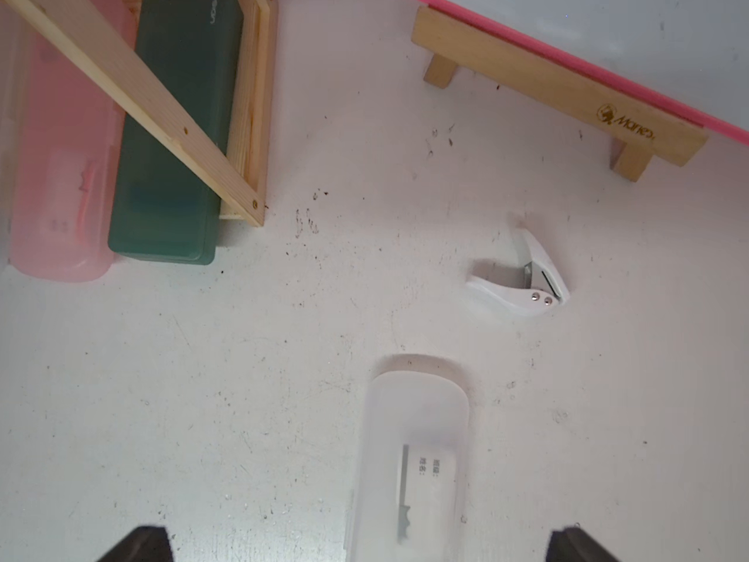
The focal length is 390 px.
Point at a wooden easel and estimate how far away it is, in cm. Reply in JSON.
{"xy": [647, 130], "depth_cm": 24.2}
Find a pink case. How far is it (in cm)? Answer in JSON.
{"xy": [73, 118], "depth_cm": 30.2}
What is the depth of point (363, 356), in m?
0.305
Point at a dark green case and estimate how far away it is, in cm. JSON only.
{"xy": [190, 26], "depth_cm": 28.8}
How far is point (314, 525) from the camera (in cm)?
29.4
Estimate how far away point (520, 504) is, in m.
0.282
